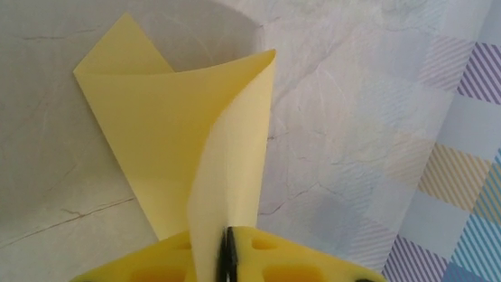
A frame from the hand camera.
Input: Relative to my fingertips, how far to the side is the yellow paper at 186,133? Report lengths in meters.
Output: left: 0.011 m
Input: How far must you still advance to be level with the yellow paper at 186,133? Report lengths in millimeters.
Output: about 26 mm
